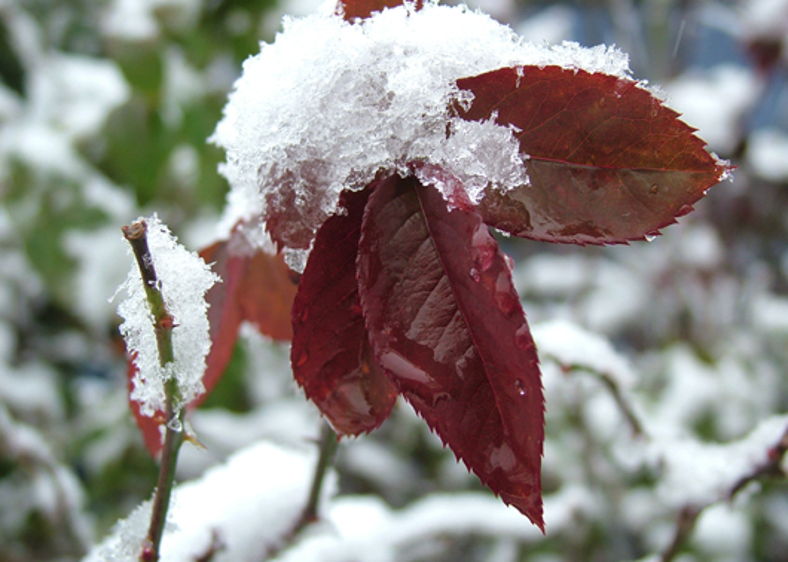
> Figure out the length of the red leaf at column 454, row 335. Roughly is fine. Spell it out.
five centimetres
> Give me the width of the red leaf at column 454, row 335, please. Roughly is fine. Spell it out.
two centimetres
> Estimate the distance from the camera to the twig at column 613, row 393. Roughly is fine. Spell it out.
eighteen centimetres
> Compute the depth of the red leaf at column 454, row 335 in camera coordinates. Roughly is fine. Spell it out.
eleven centimetres
